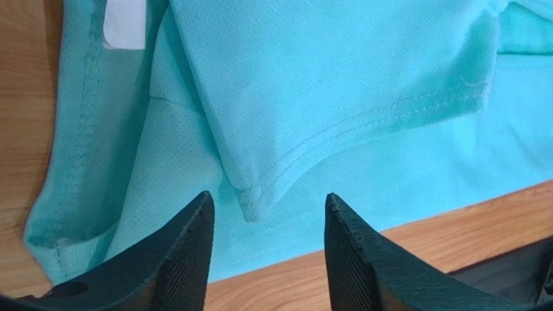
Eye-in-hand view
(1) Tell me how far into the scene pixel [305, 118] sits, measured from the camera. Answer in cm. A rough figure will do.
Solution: 19 cm
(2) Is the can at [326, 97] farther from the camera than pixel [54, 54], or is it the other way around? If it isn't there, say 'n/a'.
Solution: n/a
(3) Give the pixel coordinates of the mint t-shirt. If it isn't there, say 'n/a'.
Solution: [364, 11]
